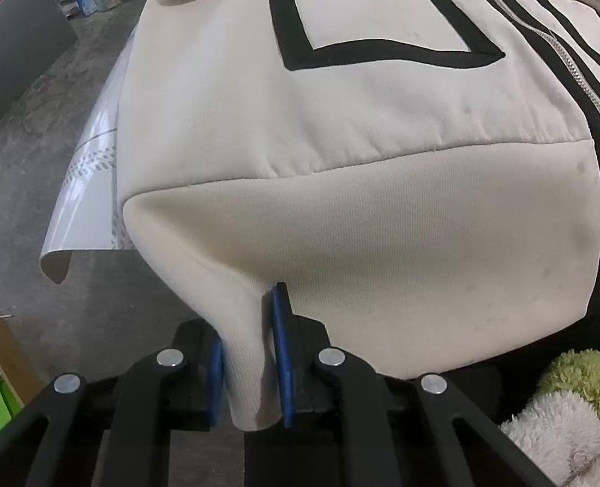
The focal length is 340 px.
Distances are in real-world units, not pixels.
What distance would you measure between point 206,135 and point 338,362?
90 millimetres

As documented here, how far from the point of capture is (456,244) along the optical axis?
0.116m

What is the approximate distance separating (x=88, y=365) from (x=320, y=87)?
0.678m

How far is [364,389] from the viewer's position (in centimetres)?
7.1

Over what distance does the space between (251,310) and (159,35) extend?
153 millimetres

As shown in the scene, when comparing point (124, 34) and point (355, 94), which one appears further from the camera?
point (124, 34)

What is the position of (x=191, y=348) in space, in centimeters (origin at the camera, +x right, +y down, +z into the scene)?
(-2.8, 2.9, 8.5)

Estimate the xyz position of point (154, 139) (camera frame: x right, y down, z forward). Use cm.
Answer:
(-5.5, -4.0, 11.5)

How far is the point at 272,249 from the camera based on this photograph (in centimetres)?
11.1

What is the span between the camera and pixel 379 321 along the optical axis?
4.85 inches

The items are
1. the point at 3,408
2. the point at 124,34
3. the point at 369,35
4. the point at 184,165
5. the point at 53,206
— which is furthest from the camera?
the point at 124,34

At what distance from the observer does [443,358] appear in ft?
0.405

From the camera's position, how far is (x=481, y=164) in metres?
0.109

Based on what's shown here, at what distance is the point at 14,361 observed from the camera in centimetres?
48.5

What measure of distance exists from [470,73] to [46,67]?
1.505 meters

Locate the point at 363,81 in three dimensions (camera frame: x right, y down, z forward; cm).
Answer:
(2.8, -6.6, 12.7)

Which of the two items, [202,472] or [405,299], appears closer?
[405,299]

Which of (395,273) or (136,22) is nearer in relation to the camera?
(395,273)

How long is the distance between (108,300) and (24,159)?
0.623 m

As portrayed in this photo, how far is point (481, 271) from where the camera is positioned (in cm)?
12.0

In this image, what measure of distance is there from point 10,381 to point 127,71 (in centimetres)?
64.7

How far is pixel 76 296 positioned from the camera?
23.70 inches

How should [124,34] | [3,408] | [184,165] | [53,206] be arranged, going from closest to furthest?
[184,165] < [3,408] < [53,206] < [124,34]
